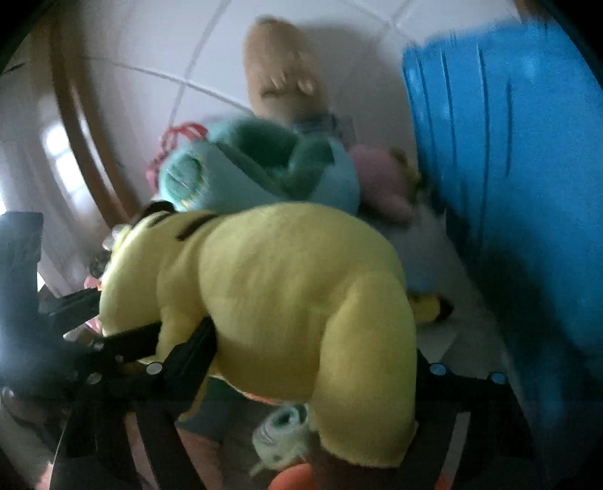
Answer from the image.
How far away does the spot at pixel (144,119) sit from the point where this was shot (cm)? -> ~57.6 cm
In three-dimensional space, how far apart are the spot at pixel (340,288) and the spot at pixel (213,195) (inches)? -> ~6.2 in
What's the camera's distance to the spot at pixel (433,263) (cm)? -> ~29.9 cm
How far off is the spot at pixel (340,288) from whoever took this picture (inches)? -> ~3.3 in
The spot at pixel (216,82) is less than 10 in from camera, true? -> No
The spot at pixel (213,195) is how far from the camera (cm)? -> ~19.3 cm
